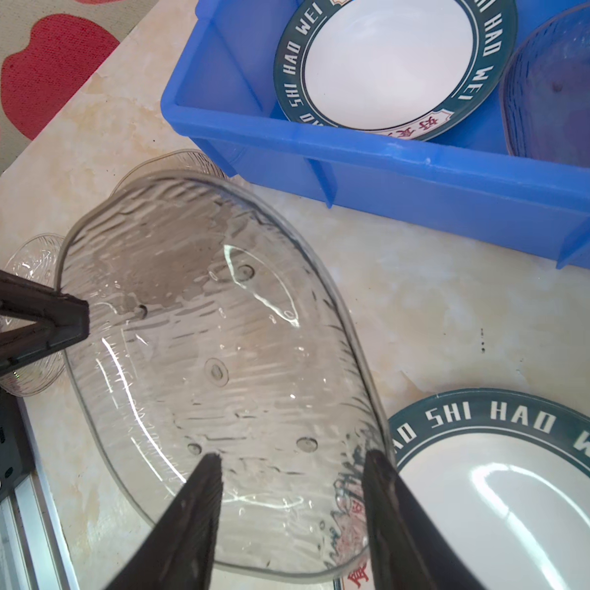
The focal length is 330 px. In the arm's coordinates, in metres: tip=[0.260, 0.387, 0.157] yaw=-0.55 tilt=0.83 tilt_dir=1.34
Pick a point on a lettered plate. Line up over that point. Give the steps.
Lettered plate: pixel (553, 509)
Going straight down, the gripper lands at: (355, 427)
Error right in the picture ≈ 0.103 m
Error up in the picture ≈ -0.036 m
Picture right, in the arm's axes = (cos(yaw), sin(yaw)) = (cos(-0.55), sin(-0.55)) = (0.853, -0.523)
Picture up, in the arm's axes = (-sin(yaw), cos(yaw)) = (0.523, 0.853)
Move = error right * picture right + error up * picture up = 0.103 * (0.853, -0.523) + (-0.036) * (0.523, 0.853) = (0.069, -0.085) m
New position = tip + move = (0.260, 0.387) + (0.069, -0.085) = (0.329, 0.302) m
Length of the move = sqrt(0.069^2 + (-0.085)^2) = 0.109 m
Already lined up (within 0.02 m)? 0.109 >= 0.02, so no
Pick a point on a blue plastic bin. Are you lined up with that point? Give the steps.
Blue plastic bin: pixel (570, 226)
Going straight down, the gripper lands at: (355, 427)
Error right in the picture ≈ 0.118 m
Error up in the picture ≈ 0.094 m
Picture right, in the arm's axes = (cos(yaw), sin(yaw)) = (cos(-0.55), sin(-0.55)) = (0.853, -0.523)
Picture up, in the arm's axes = (-sin(yaw), cos(yaw)) = (0.523, 0.853)
Move = error right * picture right + error up * picture up = 0.118 * (0.853, -0.523) + 0.094 * (0.523, 0.853) = (0.150, 0.018) m
New position = tip + move = (0.260, 0.387) + (0.150, 0.018) = (0.410, 0.405) m
Length of the move = sqrt(0.150^2 + 0.018^2) = 0.151 m
Lined up (within 0.02 m)? 0.151 >= 0.02, so no
